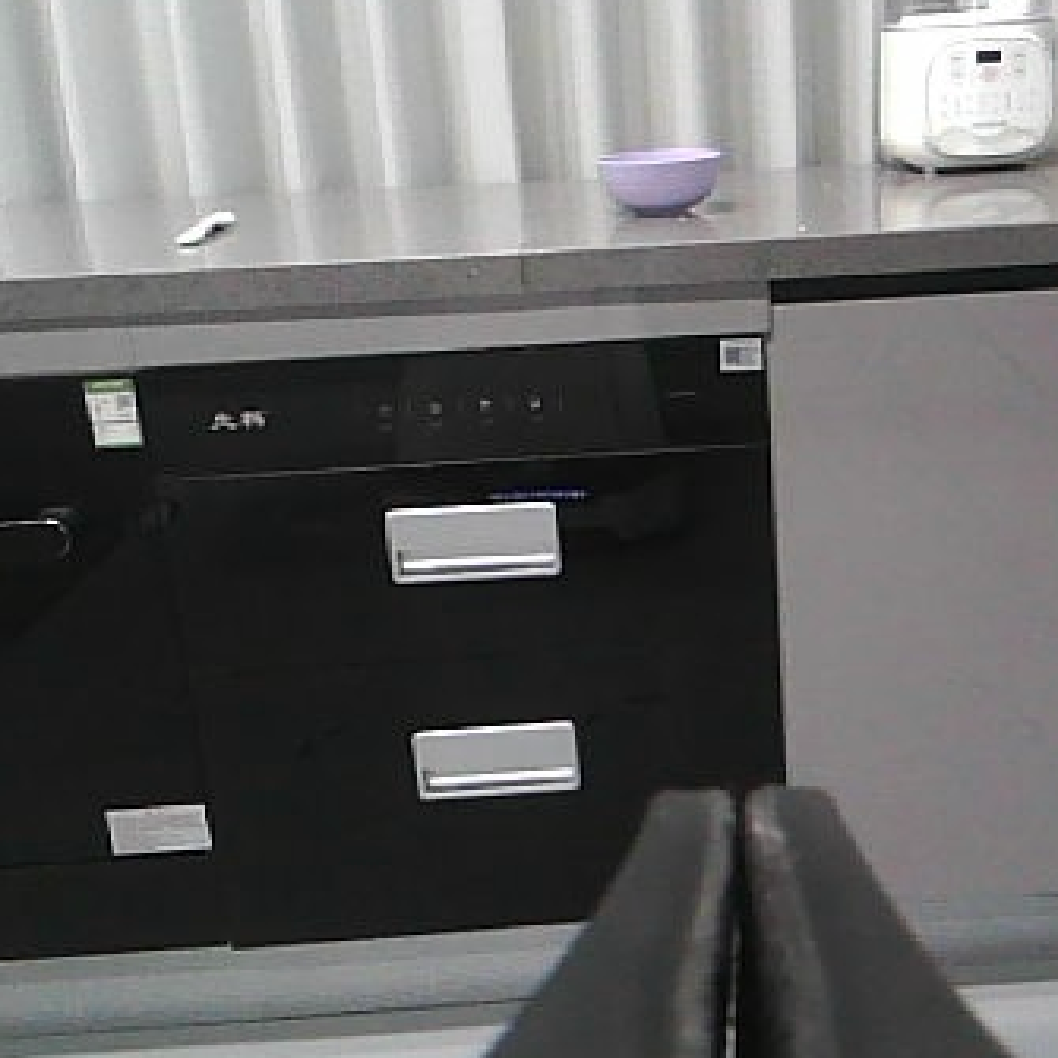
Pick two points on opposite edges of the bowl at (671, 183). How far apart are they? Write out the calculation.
True size ≈ 11.2 cm
Edges: (604, 183), (715, 183)
Size in pixels = 715 − 604 = 111 px
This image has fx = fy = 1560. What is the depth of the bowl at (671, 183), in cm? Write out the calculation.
Depth = focal length × true size ÷ size in pixels = 1560 × 11.2 ÷ 111 = 157.4 cm
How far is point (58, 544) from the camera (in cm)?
147.6
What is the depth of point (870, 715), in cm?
159.0
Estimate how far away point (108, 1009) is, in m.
1.666
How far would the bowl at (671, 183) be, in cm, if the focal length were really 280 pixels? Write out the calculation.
Depth = focal length × true size ÷ size in pixels = 280 × 11.2 ÷ 111 = 28.3 cm
